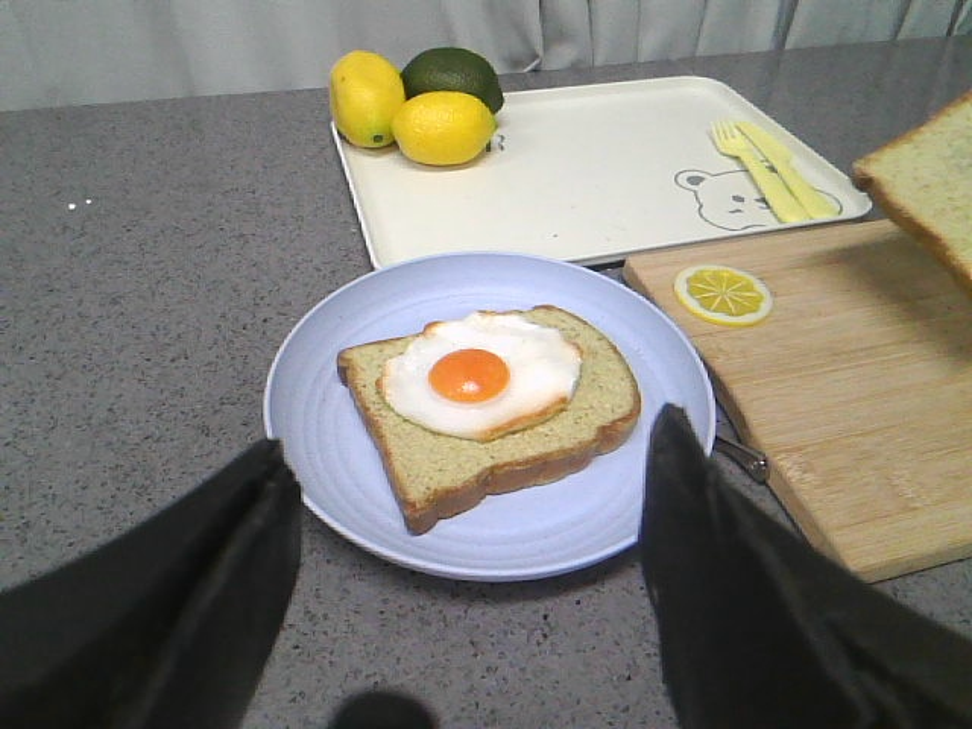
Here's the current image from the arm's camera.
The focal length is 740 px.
**Question:** I'm curious, is the round pale blue plate near column 558, row 527 wider than 0.3 m?
**Answer:** No

**Question:** Which horizontal direction should the wooden cutting board near column 848, row 386 be moved so that it is in the centre of the image, not off to one side?
**Answer:** Left

**Question:** When the white tray near column 599, row 173 is the comparison point, does the bread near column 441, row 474 sit farther from the camera or closer to it?
**Answer:** Closer

